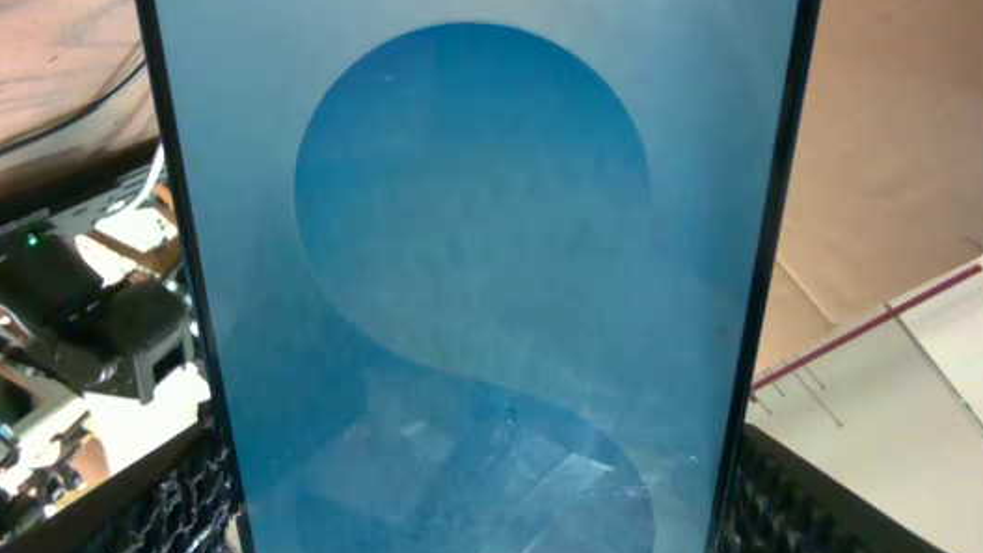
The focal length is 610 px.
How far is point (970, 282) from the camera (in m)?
2.91
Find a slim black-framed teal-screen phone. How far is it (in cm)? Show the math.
Position in the image: (481, 88)
Edge pixels: (185, 240), (775, 240)
Span in the image = 775 - 185 = 590 px
True span ~ 7.5 cm
Depth = focal length * true span / span in the image = 610 * 7.5 / 590 = 7.8 cm
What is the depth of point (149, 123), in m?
0.55
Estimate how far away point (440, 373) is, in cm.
8.3
